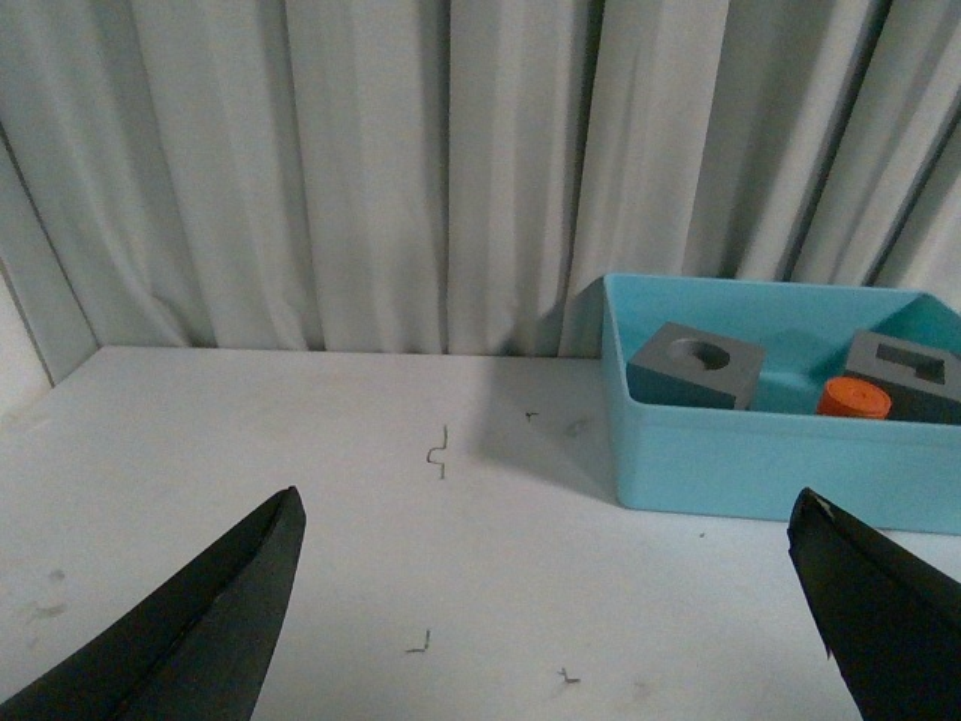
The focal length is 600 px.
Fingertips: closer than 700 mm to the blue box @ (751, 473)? Yes.
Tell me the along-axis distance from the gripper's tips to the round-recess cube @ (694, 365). 35.2 cm.
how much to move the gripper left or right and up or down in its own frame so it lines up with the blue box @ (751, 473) Right: 18.6 cm, down: 21.0 cm.
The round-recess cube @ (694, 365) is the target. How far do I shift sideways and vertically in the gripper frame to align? Right: 16.9 cm, down: 17.5 cm.
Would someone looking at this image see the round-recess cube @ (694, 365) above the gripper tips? Yes.
